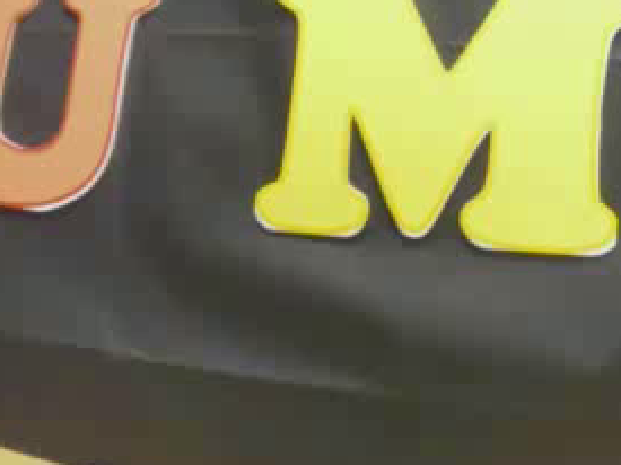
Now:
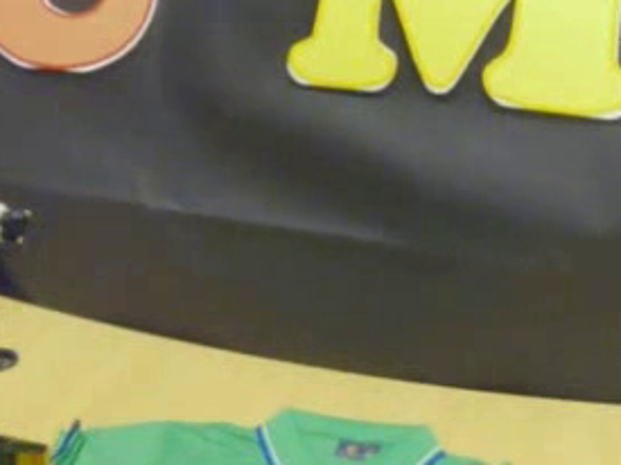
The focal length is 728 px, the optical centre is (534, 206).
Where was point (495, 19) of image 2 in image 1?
[470, 157]
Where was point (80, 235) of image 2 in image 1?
[44, 384]
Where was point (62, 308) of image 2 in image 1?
[29, 451]
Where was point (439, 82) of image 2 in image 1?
[414, 225]
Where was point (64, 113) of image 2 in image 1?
[22, 254]
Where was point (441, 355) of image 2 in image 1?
out of view
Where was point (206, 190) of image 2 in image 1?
[176, 337]
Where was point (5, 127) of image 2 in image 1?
out of view
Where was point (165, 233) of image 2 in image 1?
[135, 380]
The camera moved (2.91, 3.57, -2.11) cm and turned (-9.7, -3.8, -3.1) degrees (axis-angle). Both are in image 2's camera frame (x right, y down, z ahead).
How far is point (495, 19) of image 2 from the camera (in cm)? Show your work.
Match in image 1: (470, 157)
Lens distortion: too large to triangulate
Depth ~ 71.3 cm
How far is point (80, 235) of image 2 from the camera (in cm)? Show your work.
Match in image 1: (44, 384)
Lens distortion: too large to triangulate
Depth ~ 76.1 cm
